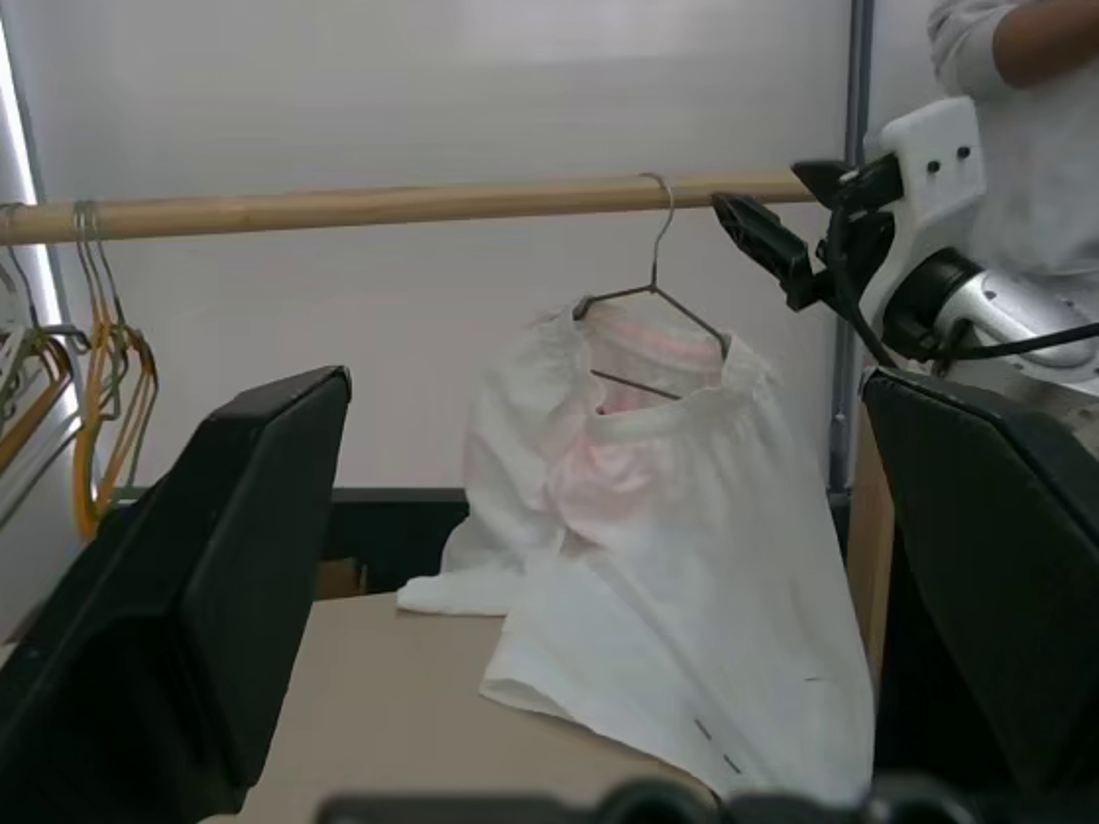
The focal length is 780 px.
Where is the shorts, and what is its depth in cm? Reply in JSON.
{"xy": [671, 551], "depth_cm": 60.2}
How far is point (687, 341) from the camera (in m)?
0.667
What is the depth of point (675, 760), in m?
0.474
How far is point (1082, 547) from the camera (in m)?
0.066
